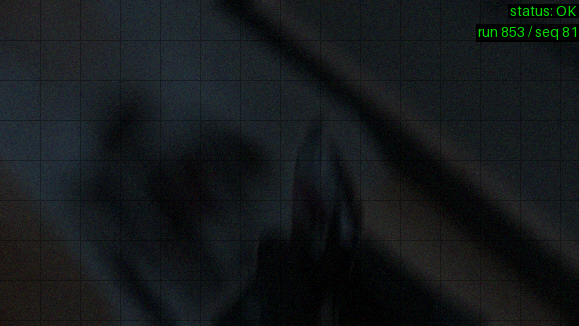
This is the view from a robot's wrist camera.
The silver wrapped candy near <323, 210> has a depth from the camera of 9.6 cm.
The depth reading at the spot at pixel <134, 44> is 33.9 cm.
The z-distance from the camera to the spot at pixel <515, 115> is 131.3 cm.
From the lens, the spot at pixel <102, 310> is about 25.9 cm away.
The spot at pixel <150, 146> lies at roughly 29.9 cm from the camera.
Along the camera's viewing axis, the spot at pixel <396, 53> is 141.3 cm out.
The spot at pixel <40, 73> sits 33.0 cm from the camera.
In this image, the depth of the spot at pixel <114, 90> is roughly 32.1 cm.
